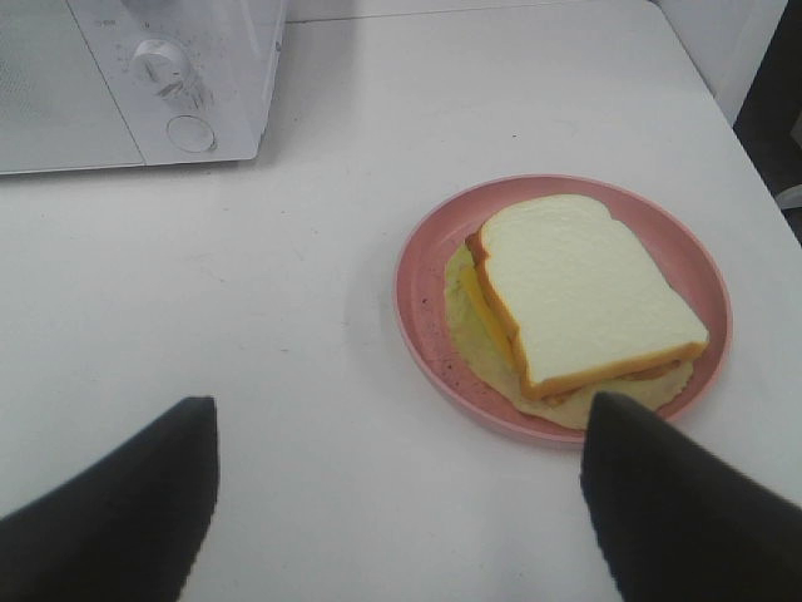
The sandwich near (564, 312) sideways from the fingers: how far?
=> 101 mm to the right, roughly.
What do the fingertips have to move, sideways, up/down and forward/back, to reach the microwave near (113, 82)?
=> Roughly 203 mm to the left, 40 mm up and 387 mm forward.
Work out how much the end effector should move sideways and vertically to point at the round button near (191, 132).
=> The offset is 157 mm to the left and 1 mm up.
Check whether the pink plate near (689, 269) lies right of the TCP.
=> Yes
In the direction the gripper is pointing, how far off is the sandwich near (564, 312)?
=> Close to 233 mm.
